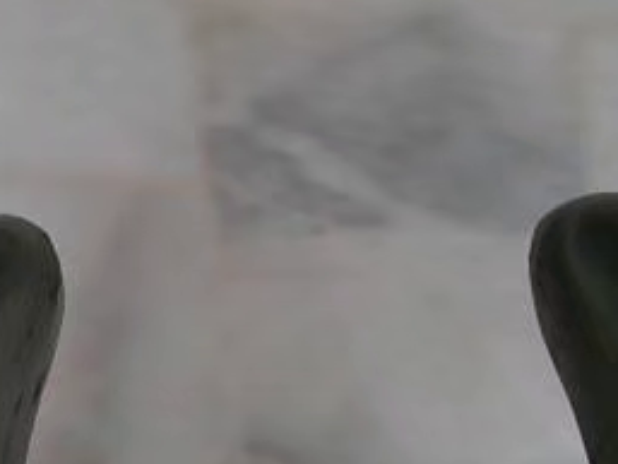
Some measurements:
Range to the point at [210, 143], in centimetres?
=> It's about 67.6 centimetres away.
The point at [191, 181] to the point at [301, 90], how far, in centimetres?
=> It's about 9.9 centimetres.
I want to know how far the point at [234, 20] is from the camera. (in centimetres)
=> 69.0 centimetres, roughly.
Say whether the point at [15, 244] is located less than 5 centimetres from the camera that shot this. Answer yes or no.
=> No
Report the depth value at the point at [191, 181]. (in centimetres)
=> It's 67.4 centimetres away.
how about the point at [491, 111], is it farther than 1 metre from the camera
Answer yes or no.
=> No
